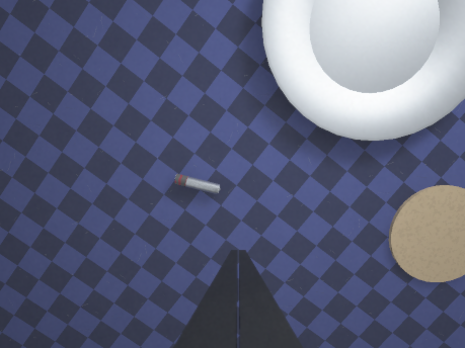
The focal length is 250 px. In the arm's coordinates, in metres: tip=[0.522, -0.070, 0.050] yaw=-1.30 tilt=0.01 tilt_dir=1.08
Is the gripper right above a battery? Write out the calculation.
Battery: at (197, 183)
Spot straight below the gripper: (238, 211)
Gap right in the picture ~ -0.041 m
Gap up in the picture ~ 0.031 m
Picture right, in the arm's axes = (cos(yaw), sin(yaw)) = (cos(-1.30), sin(-1.30)) = (0.267, -0.964)
Picture up, in the arm's axes = (-sin(yaw), cos(yaw)) = (0.964, 0.267)
Move = gap right * picture right + gap up * picture up = -0.041 * (0.267, -0.964) + 0.031 * (0.964, 0.267) = (0.019, 0.048) m
New position = tip + move = (0.522, -0.070) + (0.019, 0.048) = (0.541, -0.022) m
Length of the move = sqrt(0.019**2 + 0.048**2) = 0.052 m
Lined up (within 0.02 m)? 0.052 >= 0.02, so no
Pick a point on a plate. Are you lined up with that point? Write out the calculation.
Plate: at (378, 51)
Spot straight below the gripper: (238, 211)
Gap right in the picture ~ 0.129 m
Gap up in the picture ~ 0.157 m
Picture right, in the arm's axes = (cos(yaw), sin(yaw)) = (cos(-1.30), sin(-1.30)) = (0.267, -0.964)
Picture up, in the arm's axes = (-sin(yaw), cos(yaw)) = (0.964, 0.267)
Move = gap right * picture right + gap up * picture up = 0.129 * (0.267, -0.964) + 0.157 * (0.964, 0.267) = (0.186, -0.082) m
New position = tip + move = (0.522, -0.070) + (0.186, -0.082) = (0.708, -0.152) m
Length of the move = sqrt(0.186**2 + (-0.082)**2) = 0.203 m
Lined up (within 0.02 m)? 0.203 >= 0.02, so no
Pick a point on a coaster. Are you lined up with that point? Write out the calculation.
Coaster: at (441, 233)
Spot straight below the gripper: (238, 211)
Gap right in the picture ~ 0.209 m
Gap up in the picture ~ -0.020 m
Picture right, in the arm's axes = (cos(yaw), sin(yaw)) = (cos(-1.30), sin(-1.30)) = (0.267, -0.964)
Picture up, in the arm's axes = (-sin(yaw), cos(yaw)) = (0.964, 0.267)
Move = gap right * picture right + gap up * picture up = 0.209 * (0.267, -0.964) + (-0.020) * (0.964, 0.267) = (0.037, -0.207) m
New position = tip + move = (0.522, -0.070) + (0.037, -0.207) = (0.559, -0.277) m
Length of the move = sqrt(0.037**2 + (-0.207)**2) = 0.210 m
Lined up (within 0.02 m)? 0.210 >= 0.02, so no
